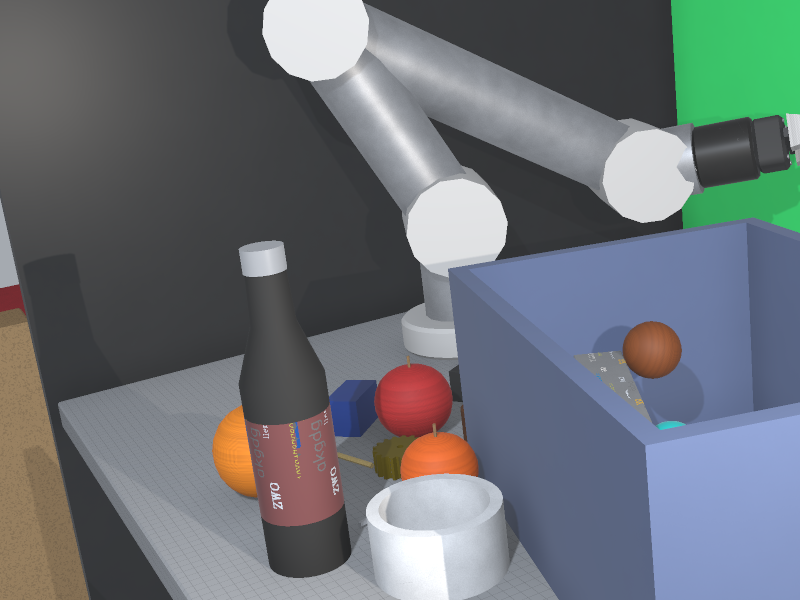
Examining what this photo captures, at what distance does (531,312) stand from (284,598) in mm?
295

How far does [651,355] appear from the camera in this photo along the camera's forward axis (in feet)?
2.609

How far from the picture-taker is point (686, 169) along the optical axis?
122.5 cm

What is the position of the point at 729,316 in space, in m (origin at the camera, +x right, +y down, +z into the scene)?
(0.272, 0.014, 0.906)

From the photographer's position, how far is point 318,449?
0.746m

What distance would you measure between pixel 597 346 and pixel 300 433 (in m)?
0.278

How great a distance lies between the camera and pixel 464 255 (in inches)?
45.21

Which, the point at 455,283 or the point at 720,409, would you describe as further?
the point at 720,409

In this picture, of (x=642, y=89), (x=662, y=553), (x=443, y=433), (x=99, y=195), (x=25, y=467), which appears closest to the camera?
(x=662, y=553)

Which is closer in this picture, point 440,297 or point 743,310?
point 743,310

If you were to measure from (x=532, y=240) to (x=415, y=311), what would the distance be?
0.266 m

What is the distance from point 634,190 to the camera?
1.232 meters

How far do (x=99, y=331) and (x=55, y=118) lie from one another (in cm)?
23.3

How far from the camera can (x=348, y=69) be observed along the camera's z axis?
1109 millimetres

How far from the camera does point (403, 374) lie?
0.959m

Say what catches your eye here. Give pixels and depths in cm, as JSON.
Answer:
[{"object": "block", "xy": [353, 407], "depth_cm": 99.0}, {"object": "ball", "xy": [652, 349], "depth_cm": 79.5}]

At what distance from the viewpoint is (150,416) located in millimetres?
1118

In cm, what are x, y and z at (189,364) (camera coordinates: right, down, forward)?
(-24.1, 7.4, 125.7)
